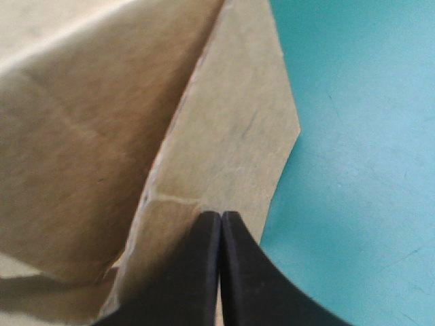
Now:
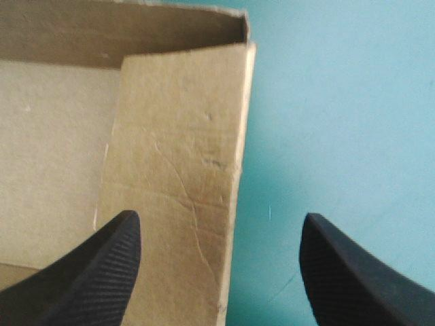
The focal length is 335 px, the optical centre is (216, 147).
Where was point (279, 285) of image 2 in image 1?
[399, 249]
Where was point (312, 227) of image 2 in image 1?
on the gripper
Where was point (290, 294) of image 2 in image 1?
[410, 261]
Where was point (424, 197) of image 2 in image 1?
out of view
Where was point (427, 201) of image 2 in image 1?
out of view
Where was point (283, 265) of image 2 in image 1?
[408, 230]
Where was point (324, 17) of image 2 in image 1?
out of view
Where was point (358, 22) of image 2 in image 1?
out of view
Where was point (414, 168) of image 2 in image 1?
out of view
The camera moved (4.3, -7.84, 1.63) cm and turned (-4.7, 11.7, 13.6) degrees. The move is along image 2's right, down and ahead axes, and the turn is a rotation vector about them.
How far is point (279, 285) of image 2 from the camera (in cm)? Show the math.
In image 1: (399, 249)
Lens distortion: small
With the camera's turn undone = (399, 249) rotated by (4.7, -11.7, -13.6) degrees = (330, 179)
Parallax in y = 179 - 285 = -106 px
Pixels from centre = 179 - 147 = 32 px
Depth = (focal length * move down - pixels from centre * move ahead) / parallax = (335 * (-7.84) - 32 * 1.63) / (-106) = (-2626.4 - 52.16) / (-106) = -2678.56 / (-106) = 25.3 cm
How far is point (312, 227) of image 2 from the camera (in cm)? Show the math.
In image 1: it moves with the camera, so can't triangulate
Estimated depth ~ 10.7 cm
